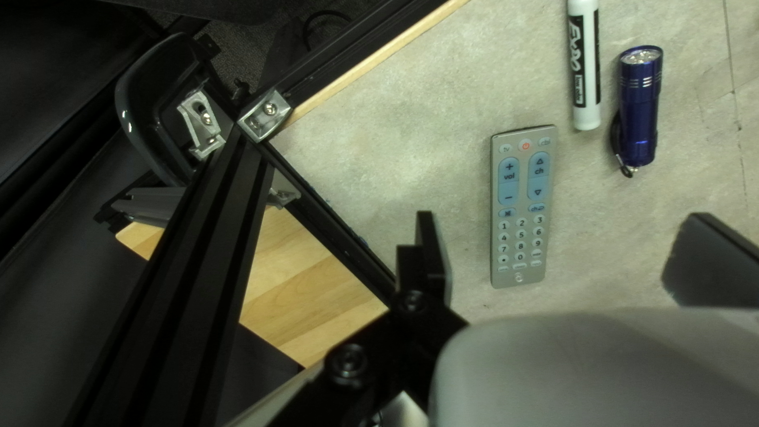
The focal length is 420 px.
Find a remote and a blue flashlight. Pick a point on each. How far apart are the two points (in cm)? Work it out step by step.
Remote: at (523, 148), depth ≈ 30.8 cm
Blue flashlight: at (633, 126), depth ≈ 30.6 cm
Difference across the image ≈ 8.1 cm
Depth difference = 30.8 - 30.6 = 0.2 cm
Distance = sqrt(difference across the image^2 + depth difference^2) = sqrt(8.1^2 + 0.2^2) = 8.1 cm
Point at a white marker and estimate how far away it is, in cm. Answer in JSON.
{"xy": [589, 55], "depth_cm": 27.3}
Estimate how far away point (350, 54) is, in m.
0.28
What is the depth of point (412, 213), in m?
0.36
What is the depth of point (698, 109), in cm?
32.5
